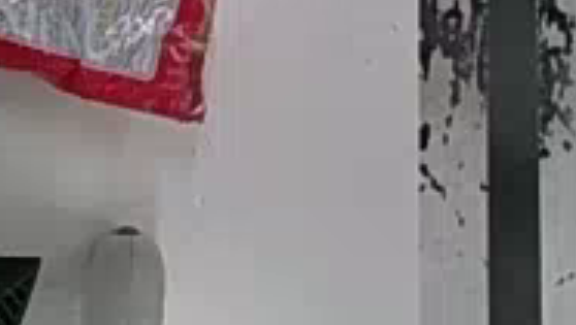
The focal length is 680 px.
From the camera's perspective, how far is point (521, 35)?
2.228 meters

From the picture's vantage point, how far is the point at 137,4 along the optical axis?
328 millimetres

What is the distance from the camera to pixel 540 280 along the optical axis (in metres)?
2.259

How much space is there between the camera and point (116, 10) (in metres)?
0.322

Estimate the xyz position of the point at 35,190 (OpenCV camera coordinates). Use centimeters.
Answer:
(-12.5, 1.3, 33.5)

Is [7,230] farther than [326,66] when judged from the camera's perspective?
No

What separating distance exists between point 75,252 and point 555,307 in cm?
226.1

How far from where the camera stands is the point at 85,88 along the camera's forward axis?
1.079 ft

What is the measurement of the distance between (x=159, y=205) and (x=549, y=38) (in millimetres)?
2274

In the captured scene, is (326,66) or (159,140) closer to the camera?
(159,140)

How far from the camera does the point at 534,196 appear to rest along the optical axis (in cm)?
224.6

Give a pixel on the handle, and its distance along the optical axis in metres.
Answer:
(57, 320), 0.343 metres

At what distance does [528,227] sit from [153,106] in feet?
6.773

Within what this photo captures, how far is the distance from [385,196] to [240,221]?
143 millimetres

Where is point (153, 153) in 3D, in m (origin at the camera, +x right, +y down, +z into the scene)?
(-0.076, -0.006, 0.382)

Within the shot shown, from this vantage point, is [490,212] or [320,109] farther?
[490,212]

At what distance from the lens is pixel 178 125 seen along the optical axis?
15.50 inches

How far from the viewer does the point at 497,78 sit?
6.932ft
